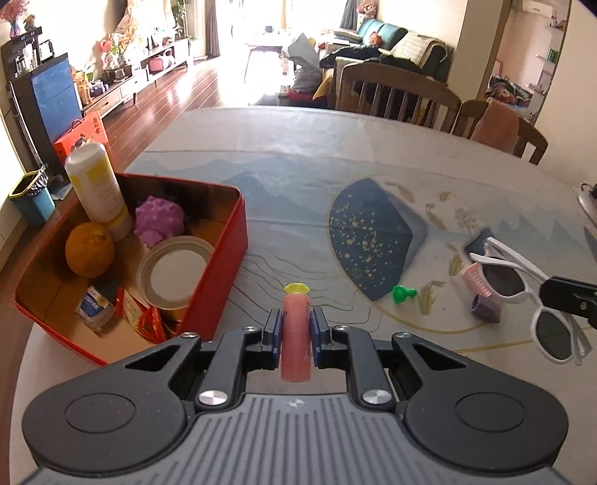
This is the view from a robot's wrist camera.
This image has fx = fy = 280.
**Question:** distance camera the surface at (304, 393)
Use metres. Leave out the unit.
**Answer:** 0.197

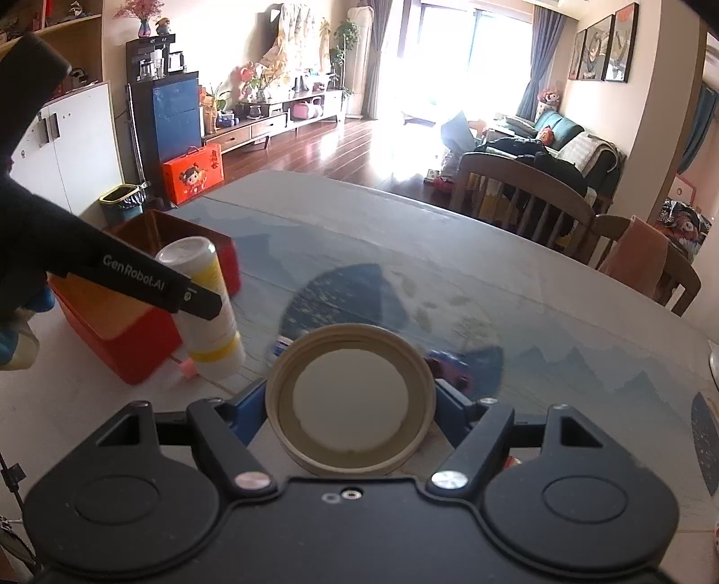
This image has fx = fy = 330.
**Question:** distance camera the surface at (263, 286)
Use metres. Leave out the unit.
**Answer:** 0.392

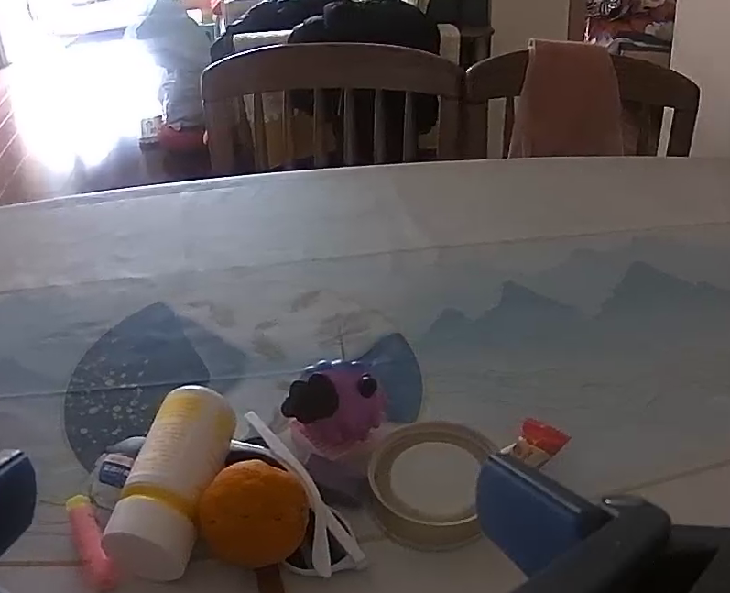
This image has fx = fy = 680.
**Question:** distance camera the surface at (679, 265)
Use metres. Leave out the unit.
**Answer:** 0.589

